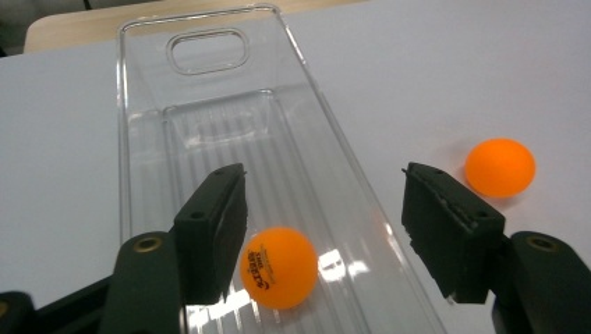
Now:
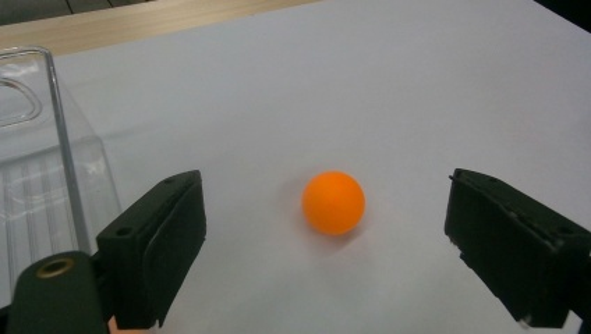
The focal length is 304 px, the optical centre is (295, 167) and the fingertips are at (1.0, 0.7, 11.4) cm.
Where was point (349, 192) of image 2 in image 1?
[520, 160]
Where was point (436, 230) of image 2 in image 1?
out of view
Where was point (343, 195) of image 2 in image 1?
[513, 161]
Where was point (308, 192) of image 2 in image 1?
[478, 154]
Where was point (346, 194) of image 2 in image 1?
[516, 161]
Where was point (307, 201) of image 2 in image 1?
[476, 162]
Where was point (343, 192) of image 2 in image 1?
[514, 159]
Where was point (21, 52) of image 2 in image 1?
[257, 7]
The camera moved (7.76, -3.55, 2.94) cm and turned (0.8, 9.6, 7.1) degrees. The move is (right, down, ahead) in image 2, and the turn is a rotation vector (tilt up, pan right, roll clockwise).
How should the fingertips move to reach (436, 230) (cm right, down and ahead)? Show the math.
In image 1: out of view, so can't triangulate
Estimated depth ≈ 21.3 cm
Right of the camera = (x − centre x) × depth ÷ focal length = (436 − 295) × 21.3 ÷ 304 = 9.9 cm
Down from the camera = (y − centre y) × depth ÷ focal length = (230 − 167) × 21.3 ÷ 304 = 4.4 cm
Offset = (right, down, depth) − fingertips = (9.9, 4.4, 21.3) − (1.0, 0.7, 11.4) = (8.9, 3.7, 9.9) cm
Between the fingers? no
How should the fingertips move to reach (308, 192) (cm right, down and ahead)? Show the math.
In image 1: (478, 154)
Lens distortion: small
Corrected for the turn = (478, 154) rotated by (-0.8, -9.6, -7.1) degrees = (412, 141)
Parallax in x = 412 − 308 = 104 px
Pixels from centre = 412 − 295 = 117 px
Depth = (focal length × move right − pixels from centre × move ahead) ÷ parallax = (304 × 7.76 − 117 × 2.94) ÷ 104 = (2359.04 − 343.98) ÷ 104 = 2015.06 ÷ 104 = 19.4 cm
Right of the camera = (x − centre x) × depth ÷ focal length = (308 − 295) × 19.4 ÷ 304 = 0.8 cm
Down from the camera = (y − centre y) × depth ÷ focal length = (192 − 167) × 19.4 ÷ 304 = 1.6 cm
Offset = (right, down, depth) − fingertips = (0.8, 1.6, 19.4) − (1.0, 0.7, 11.4) = (-0.2, 0.9, 8.0) cm
Between the fingers? no
